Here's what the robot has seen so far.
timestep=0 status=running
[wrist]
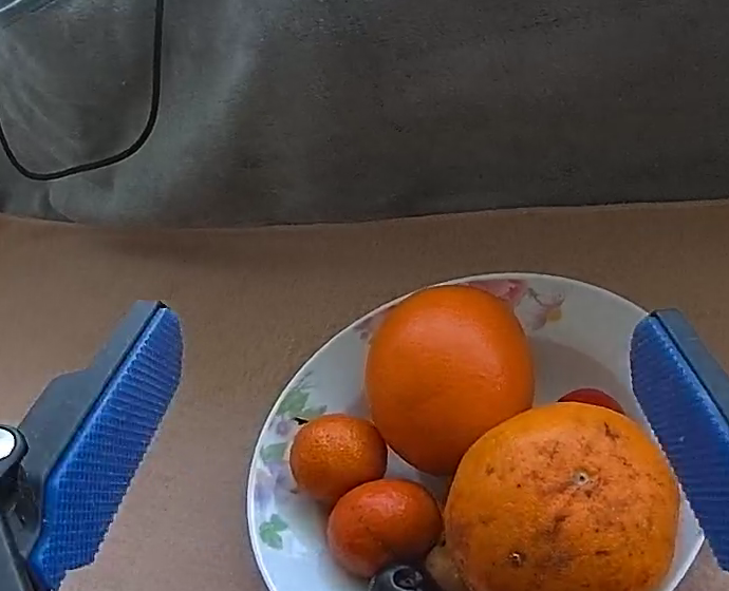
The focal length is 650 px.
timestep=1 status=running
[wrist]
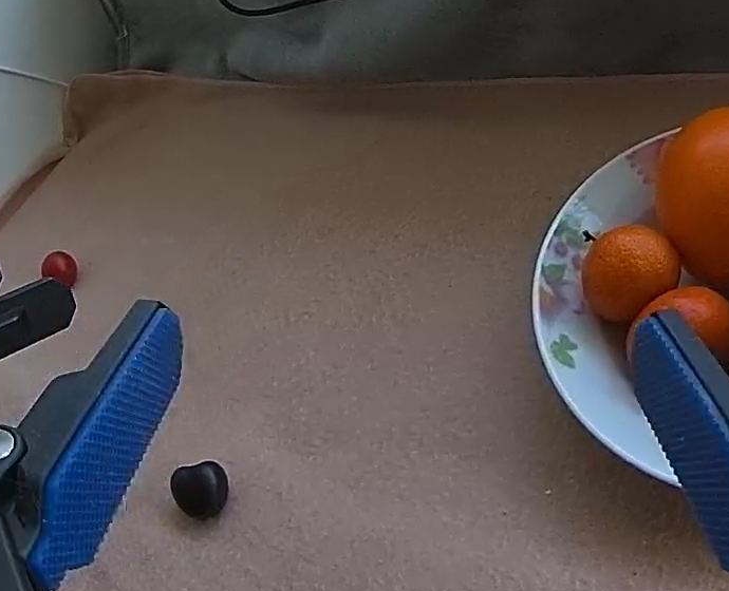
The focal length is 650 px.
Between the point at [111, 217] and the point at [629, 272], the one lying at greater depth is the point at [111, 217].
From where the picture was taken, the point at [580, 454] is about 22.5 centimetres away.
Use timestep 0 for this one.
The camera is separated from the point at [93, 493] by 8.5 centimetres.
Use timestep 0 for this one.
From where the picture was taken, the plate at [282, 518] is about 25.1 centimetres away.
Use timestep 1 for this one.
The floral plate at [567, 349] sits 22.6 centimetres from the camera.
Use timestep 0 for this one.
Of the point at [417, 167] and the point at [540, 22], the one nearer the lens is the point at [540, 22].
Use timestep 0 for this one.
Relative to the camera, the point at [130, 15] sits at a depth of 30.9 centimetres.
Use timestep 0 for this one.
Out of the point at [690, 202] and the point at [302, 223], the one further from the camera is the point at [302, 223].
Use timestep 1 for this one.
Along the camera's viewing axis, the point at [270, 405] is 28.8 centimetres out.
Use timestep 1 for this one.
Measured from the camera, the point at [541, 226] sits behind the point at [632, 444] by 10.9 centimetres.
